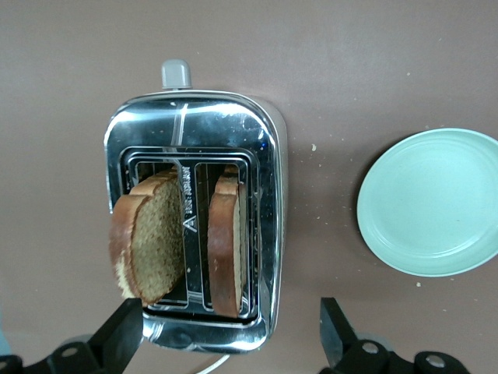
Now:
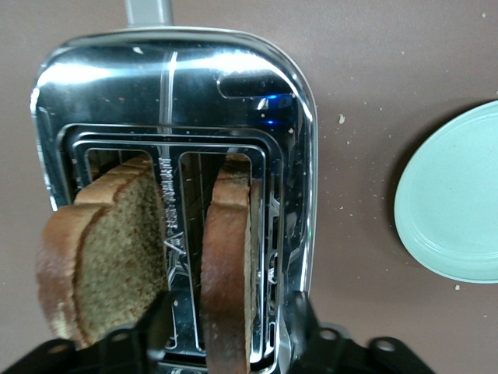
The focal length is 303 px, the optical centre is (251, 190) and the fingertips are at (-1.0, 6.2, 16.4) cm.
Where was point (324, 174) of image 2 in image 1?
[302, 190]
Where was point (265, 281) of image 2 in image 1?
[250, 253]
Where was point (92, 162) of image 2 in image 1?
[139, 171]
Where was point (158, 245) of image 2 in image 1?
[176, 232]
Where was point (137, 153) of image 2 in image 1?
[166, 166]
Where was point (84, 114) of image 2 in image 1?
[138, 140]
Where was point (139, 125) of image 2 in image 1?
[171, 147]
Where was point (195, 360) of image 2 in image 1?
[202, 317]
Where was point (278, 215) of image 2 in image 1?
[256, 202]
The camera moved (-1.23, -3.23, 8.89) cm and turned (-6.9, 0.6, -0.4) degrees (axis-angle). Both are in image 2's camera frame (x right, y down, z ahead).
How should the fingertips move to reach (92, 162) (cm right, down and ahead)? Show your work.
Same point in image 1: (139, 171)
Lens distortion: small
Without the rotation = (139, 171) rotated by (6.9, -0.6, 0.4) degrees = (134, 133)
Disparity in x = 134 − 92 = 42 px
Pixels from centre = 134 − 251 = -117 px
Depth = (focal length × move right − pixels from centre × move ahead) / disparity = (303 × (-1.23) − (-117) × 8.89) / 42 = (-372.69 − (-1040.13)) / 42 = 667.44 / 42 = 15.9 cm
Right of the camera = (x − centre x) × depth / focal length = (92 − 251) × 15.9 / 303 = -8.3 cm
Down from the camera = (y − centre y) × depth / focal length = (162 − 190) × 15.9 / 303 = -1.5 cm
From the fingertips = (right, down, depth) − fingertips = (-8.3, -1.5, 15.9) − (-1.0, 6.2, 16.4) = (-7.3, -7.7, -0.5) cm
Between the fingers? no
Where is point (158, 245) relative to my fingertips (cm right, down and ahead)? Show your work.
Same point in image 1: (176, 232)
Lens distortion: small
Without the rotation = (176, 232) rotated by (6.9, -0.6, 0.4) degrees = (173, 195)
Disparity in y = 195 − 245 = -50 px
Pixels from centre = 195 − 190 = 5 px
Depth = (focal length × move down − pixels from centre × move ahead) / disparity = (303 × (-3.23) − 5 × 8.89) / (-50) = (-978.69 − 44.45) / (-50) = -1023.14 / (-50) = 20.5 cm
Right of the camera = (x − centre x) × depth / focal length = (158 − 251) × 20.5 / 303 = -6.3 cm
Down from the camera = (y − centre y) × depth / focal length = (245 − 190) × 20.5 / 303 = 3.7 cm
From the fingertips = (right, down, depth) − fingertips = (-6.3, 3.7, 20.5) − (-1.0, 6.2, 16.4) = (-5.3, -2.5, 4.1) cm
Between the fingers? no
